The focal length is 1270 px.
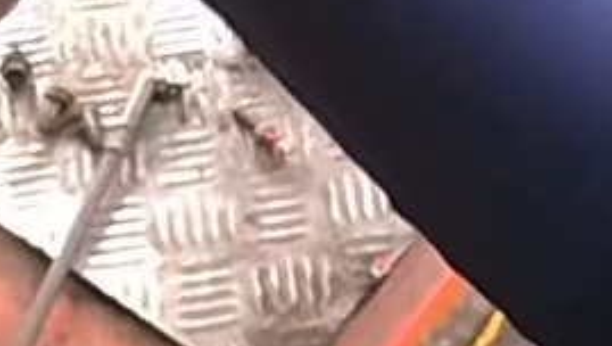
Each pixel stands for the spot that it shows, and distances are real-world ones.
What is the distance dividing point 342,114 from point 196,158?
33.8cm

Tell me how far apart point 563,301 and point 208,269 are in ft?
1.11

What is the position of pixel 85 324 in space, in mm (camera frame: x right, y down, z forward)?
(-107, 74, 630)

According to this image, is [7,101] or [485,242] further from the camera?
[7,101]

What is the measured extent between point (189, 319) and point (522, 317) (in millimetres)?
314

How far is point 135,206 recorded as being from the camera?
0.66 meters

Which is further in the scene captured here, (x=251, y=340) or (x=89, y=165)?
(x=89, y=165)

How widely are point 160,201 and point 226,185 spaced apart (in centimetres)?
3.5

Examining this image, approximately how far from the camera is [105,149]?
26.78 inches

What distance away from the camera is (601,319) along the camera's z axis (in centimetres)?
31.9

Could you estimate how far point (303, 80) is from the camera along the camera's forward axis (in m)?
0.35

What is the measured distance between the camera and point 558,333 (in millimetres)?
330

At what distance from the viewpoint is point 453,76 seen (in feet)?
1.03

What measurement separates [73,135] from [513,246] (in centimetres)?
40.4

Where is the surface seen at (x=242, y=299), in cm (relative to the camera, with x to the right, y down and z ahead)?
(-3.1, 6.2, 63.0)

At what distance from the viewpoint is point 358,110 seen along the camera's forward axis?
13.34 inches

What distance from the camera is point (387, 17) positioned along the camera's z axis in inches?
12.51

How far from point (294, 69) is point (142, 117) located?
1.138 feet

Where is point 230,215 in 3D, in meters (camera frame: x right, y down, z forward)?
(-0.038, 0.022, 0.656)

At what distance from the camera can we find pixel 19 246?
657 mm

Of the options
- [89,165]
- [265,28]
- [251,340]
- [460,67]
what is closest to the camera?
[460,67]

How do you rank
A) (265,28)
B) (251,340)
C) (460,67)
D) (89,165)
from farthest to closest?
(89,165), (251,340), (265,28), (460,67)
